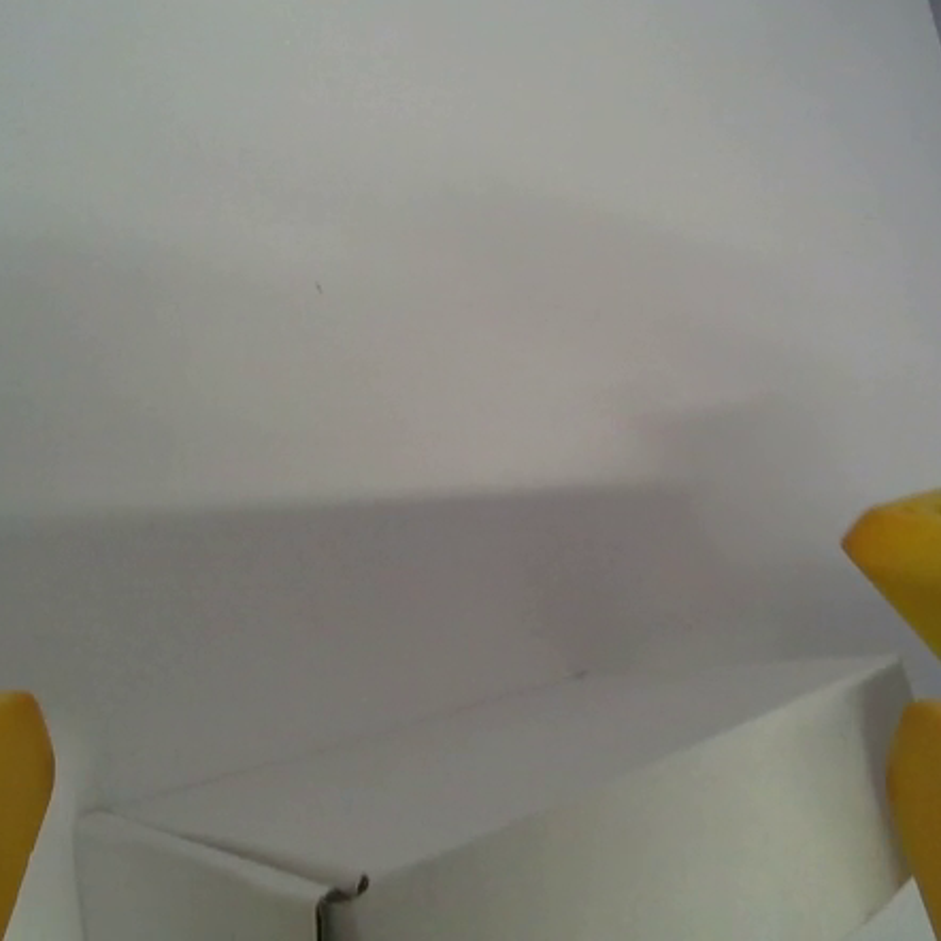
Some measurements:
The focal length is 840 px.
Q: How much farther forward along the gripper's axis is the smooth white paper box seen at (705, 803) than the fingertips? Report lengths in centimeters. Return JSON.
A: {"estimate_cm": 3.4}
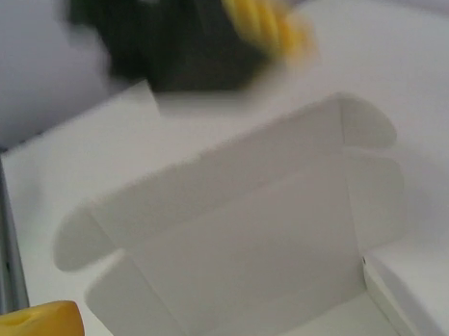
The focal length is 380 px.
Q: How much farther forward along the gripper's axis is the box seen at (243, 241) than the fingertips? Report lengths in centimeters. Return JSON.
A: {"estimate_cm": 12.5}
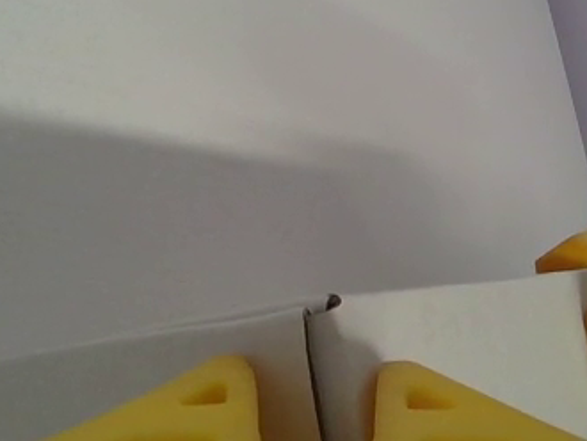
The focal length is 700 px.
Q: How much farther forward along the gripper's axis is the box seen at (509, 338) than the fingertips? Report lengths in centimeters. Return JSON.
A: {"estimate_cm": 3.5}
